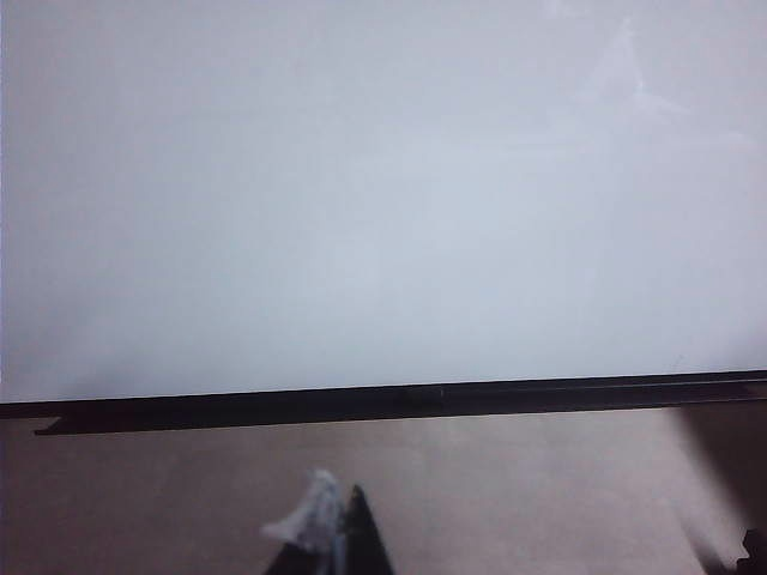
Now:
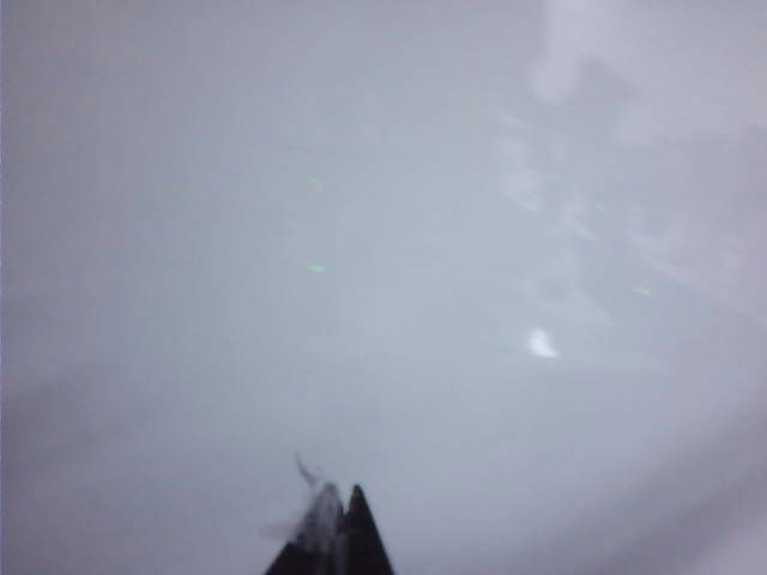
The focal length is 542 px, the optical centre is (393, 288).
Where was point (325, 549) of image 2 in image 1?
on the gripper
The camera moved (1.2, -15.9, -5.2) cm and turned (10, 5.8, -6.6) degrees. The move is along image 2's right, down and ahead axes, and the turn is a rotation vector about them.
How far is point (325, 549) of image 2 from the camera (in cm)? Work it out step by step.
Same point in image 1: it moves with the camera, so can't triangulate
Depth ≈ 7.9 cm
